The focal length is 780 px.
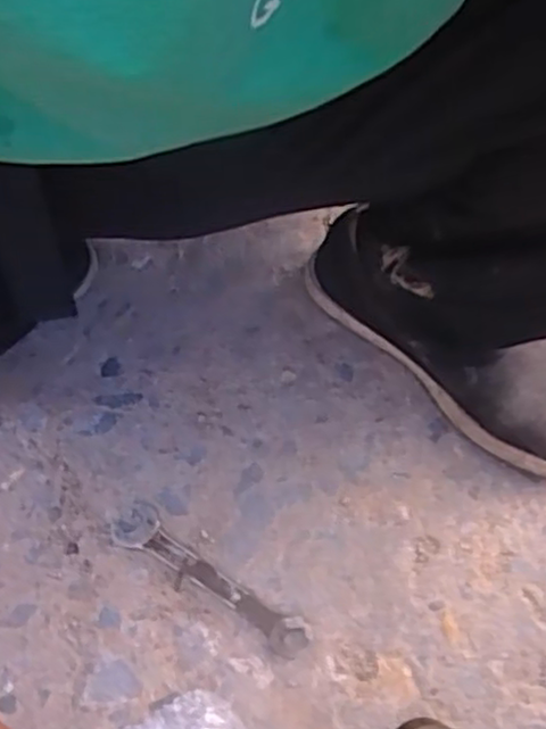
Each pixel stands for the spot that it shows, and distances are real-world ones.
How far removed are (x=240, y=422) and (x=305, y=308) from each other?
0.368ft

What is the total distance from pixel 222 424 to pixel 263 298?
0.379 ft

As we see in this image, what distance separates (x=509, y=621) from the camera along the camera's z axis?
501mm

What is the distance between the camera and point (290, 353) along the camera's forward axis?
60.8 cm

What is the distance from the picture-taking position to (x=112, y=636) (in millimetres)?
509

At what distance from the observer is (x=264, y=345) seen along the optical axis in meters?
0.613

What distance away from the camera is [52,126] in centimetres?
30.8

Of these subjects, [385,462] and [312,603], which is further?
[385,462]

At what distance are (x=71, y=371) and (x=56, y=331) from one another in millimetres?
37

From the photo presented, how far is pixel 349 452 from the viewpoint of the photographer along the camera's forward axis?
566 millimetres

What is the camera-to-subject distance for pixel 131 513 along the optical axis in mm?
546

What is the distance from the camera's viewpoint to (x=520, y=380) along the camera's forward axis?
1.733ft

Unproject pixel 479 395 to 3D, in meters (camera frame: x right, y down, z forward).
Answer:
(0.140, 0.023, 0.530)

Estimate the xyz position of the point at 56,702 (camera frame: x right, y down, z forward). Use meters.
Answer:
(-0.142, 0.222, 0.485)

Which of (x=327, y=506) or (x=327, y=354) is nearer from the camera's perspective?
(x=327, y=506)

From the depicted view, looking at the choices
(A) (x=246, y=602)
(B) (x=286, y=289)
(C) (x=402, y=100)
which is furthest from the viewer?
(B) (x=286, y=289)

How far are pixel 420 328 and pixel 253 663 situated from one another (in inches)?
9.77

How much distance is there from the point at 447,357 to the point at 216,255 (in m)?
0.222

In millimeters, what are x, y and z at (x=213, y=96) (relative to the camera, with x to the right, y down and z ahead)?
(-20, -86, 268)

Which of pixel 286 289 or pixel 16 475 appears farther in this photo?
pixel 286 289

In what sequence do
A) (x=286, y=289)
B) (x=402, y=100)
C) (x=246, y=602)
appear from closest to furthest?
(x=402, y=100)
(x=246, y=602)
(x=286, y=289)

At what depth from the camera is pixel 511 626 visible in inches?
19.66

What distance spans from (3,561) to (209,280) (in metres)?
0.272
